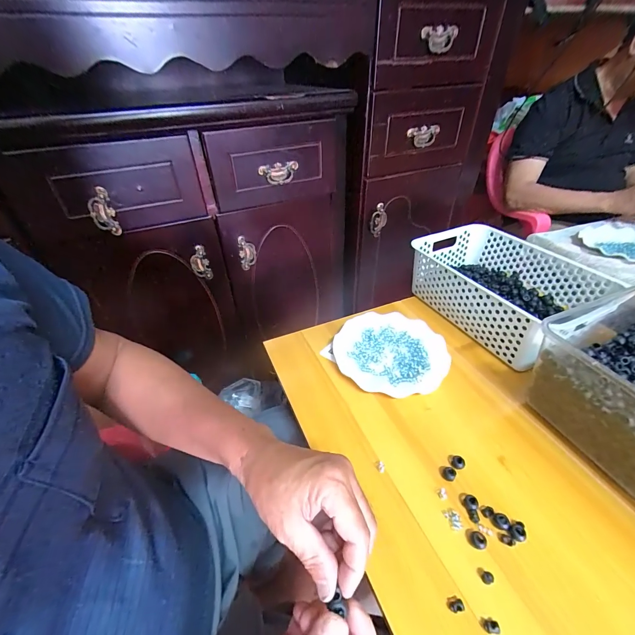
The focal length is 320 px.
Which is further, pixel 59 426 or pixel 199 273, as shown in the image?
pixel 199 273

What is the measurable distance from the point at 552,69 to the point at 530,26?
0.758 feet

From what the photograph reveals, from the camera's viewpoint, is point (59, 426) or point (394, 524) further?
point (394, 524)

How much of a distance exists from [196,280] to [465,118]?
0.759 m

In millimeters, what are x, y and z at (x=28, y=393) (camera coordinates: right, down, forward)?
(-179, 47, 195)

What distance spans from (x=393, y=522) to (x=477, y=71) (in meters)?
0.900

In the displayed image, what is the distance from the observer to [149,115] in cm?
53.7

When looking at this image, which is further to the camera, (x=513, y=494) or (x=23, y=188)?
(x=23, y=188)

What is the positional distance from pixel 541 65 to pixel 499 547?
4.990ft

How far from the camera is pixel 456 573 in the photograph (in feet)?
1.028

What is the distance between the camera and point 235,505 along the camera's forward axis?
429 millimetres

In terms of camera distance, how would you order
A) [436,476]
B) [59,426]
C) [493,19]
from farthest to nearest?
[493,19] > [436,476] > [59,426]

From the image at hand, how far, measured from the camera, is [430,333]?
0.553 metres

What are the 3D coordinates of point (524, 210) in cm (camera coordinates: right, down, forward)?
(66.1, -34.0, 100.5)

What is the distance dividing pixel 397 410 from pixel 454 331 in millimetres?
218

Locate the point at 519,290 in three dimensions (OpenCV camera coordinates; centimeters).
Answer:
(39.3, -5.2, 61.4)

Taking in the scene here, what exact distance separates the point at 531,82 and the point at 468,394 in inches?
53.98

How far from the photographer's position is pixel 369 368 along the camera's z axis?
0.514 meters

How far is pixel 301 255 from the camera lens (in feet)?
2.914

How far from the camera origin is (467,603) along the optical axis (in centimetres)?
29.5

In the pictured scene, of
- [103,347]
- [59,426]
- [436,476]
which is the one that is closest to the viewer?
[59,426]

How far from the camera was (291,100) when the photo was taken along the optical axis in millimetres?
608

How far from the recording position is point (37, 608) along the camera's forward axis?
17.2cm
